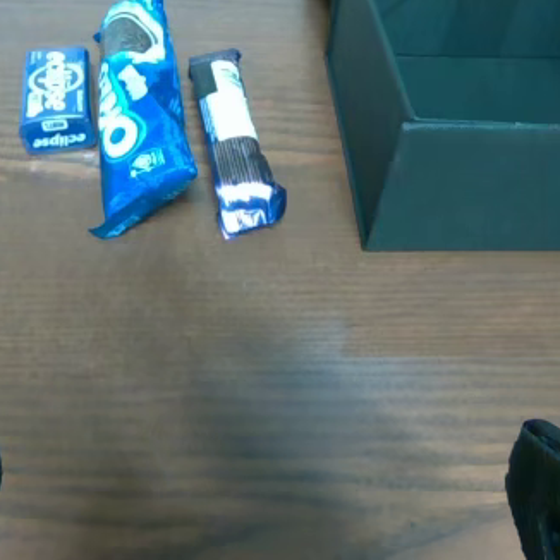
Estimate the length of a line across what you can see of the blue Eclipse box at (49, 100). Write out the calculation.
Real span ≈ 3.6 cm
Edge pixels: (23, 103), (88, 97)
Span in pixels = √((88 - 23)² + (103 - 97)²) = 65 px
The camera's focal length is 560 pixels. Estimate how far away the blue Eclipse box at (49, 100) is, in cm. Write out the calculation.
Depth = focal length · real span / span in pixels = 560 · 3.6 / 65 = 31.0 cm
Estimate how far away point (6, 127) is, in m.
0.332
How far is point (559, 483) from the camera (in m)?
0.080
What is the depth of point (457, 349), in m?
0.247
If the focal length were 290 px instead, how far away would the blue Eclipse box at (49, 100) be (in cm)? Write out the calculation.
Depth = focal length · real span / span in pixels = 290 · 3.6 / 65 = 16.1 cm
